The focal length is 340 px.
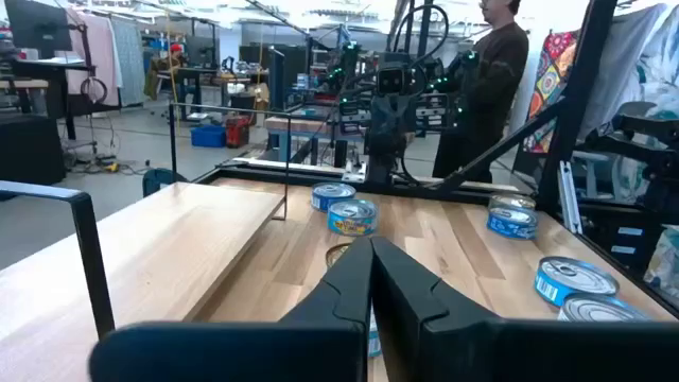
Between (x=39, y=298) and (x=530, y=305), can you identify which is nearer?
(x=39, y=298)

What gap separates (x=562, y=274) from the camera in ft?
1.39

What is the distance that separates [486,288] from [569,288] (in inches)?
3.56

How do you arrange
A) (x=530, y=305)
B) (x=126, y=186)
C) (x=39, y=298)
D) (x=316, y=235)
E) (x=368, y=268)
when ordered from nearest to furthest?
(x=368, y=268)
(x=39, y=298)
(x=530, y=305)
(x=316, y=235)
(x=126, y=186)

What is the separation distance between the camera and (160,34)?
3.93m

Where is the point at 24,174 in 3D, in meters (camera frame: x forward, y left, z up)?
(2.872, 2.671, 0.167)

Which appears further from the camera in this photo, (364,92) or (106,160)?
(106,160)

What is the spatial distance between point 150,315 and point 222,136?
4.37 metres

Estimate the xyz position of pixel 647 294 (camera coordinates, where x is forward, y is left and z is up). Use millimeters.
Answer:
(445, -401, -131)

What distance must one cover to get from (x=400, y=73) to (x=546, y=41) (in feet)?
10.72

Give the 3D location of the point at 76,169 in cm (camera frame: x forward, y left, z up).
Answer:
(343.5, 267.0, 25.3)

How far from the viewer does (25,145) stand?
112.89 inches

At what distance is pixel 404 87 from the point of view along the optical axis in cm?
56.6

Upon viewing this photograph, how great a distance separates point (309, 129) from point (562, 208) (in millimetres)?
1432

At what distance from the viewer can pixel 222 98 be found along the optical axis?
3.83 metres

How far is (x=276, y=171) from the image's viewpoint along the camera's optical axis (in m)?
0.83

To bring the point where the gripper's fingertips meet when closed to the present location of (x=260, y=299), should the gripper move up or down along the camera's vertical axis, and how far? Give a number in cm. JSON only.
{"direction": "down", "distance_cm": 9.9}

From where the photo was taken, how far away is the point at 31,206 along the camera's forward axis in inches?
104.04

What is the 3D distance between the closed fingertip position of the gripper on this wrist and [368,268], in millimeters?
29

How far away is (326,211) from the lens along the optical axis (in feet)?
2.10

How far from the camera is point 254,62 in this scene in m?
3.77

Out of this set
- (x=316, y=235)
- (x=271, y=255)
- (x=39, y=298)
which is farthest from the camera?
(x=316, y=235)

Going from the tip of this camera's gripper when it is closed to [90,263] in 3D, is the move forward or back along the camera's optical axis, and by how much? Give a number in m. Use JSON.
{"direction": "forward", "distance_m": 0.062}

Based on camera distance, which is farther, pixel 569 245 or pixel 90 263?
pixel 569 245

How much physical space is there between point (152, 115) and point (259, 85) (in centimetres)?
197.3

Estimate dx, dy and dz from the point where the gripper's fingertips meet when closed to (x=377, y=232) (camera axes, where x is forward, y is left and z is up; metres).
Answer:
(0.462, -0.049, -0.045)

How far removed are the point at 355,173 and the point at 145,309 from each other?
0.58 metres
